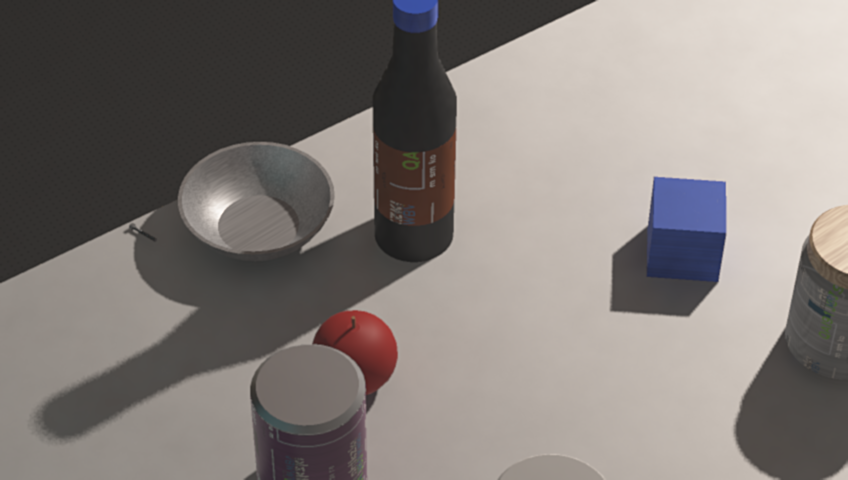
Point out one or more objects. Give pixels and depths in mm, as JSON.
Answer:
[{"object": "cube", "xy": [686, 229], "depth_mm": 1512}, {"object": "can", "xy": [309, 416], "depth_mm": 1321}]

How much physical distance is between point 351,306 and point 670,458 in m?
0.261

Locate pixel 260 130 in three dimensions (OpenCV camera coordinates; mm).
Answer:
(-207, -139, 2655)

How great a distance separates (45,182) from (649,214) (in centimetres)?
120.2

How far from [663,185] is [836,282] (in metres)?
0.176

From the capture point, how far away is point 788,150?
1.644 metres

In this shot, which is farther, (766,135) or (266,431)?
(766,135)

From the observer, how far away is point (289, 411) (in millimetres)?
1324

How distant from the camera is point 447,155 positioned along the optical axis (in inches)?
58.83

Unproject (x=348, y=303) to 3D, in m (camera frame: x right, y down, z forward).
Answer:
(-0.055, 0.046, 1.532)

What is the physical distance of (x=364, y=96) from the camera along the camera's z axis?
270.0cm

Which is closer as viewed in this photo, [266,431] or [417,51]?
[266,431]

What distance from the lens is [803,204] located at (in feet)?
5.263

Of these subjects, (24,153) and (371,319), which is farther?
(24,153)

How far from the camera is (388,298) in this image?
60.47 inches

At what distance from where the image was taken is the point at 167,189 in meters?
2.583

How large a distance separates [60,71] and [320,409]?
4.911ft

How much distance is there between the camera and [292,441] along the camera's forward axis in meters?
1.324
